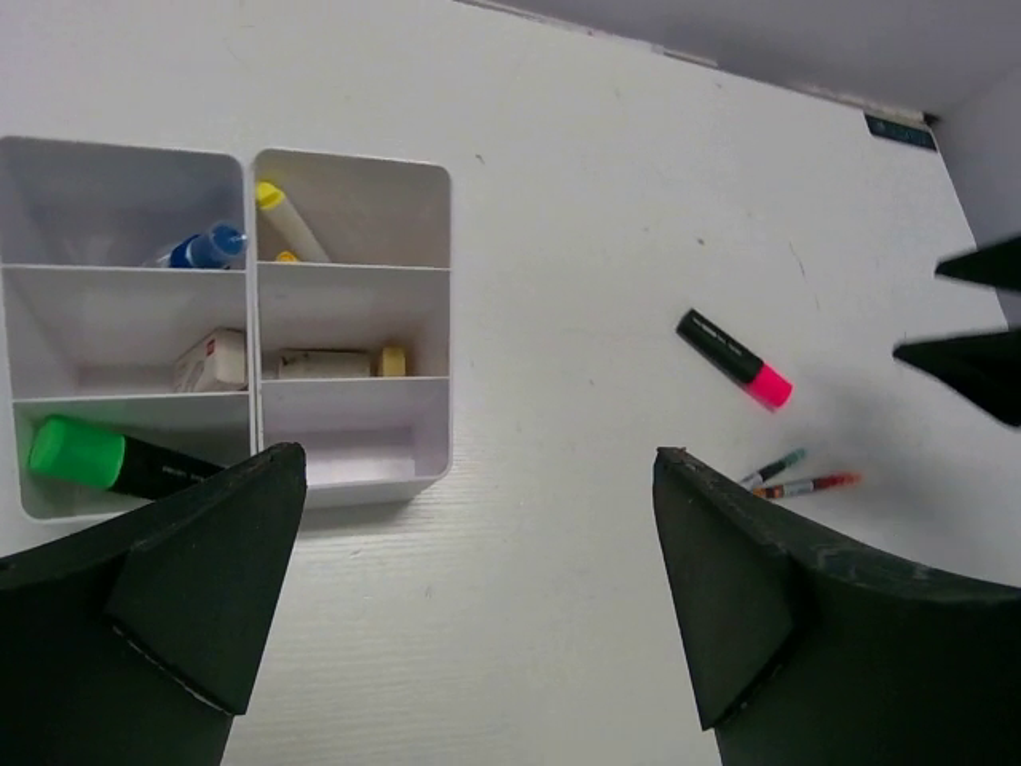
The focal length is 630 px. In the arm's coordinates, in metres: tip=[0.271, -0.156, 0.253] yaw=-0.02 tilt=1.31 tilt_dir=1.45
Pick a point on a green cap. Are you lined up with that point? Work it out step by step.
Green cap: pixel (72, 450)
Where the gripper would land if lowered vertically: (336, 575)
Offset right in the image: about -0.128 m
Offset up in the image: about 0.037 m
Image right, in the arm's axes = (cos(yaw), sin(yaw)) = (cos(-0.02), sin(-0.02)) = (1.000, -0.020)
Image up, in the arm's axes = (-sin(yaw), cos(yaw)) = (0.020, 1.000)
Move = offset right * image right + offset up * image up = -0.128 * (1.000, -0.020) + 0.037 * (0.020, 1.000) = (-0.127, 0.040) m
Target = tip + move = (0.271, -0.156) + (-0.127, 0.040) = (0.144, -0.116) m
Distance to move = sqrt((-0.127)^2 + 0.040^2) = 0.133 m
Lined up (within 0.02 m)? 0.133 >= 0.02, so no
